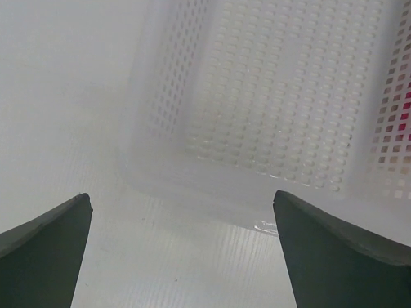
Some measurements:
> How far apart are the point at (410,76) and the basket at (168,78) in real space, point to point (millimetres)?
233 mm
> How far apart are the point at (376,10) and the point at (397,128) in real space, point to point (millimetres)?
154 mm
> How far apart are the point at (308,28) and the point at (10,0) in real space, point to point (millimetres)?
366 mm
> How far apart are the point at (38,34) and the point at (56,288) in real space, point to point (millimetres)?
371 mm
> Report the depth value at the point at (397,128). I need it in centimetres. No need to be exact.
32 cm
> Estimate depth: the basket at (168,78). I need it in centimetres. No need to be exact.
30 cm
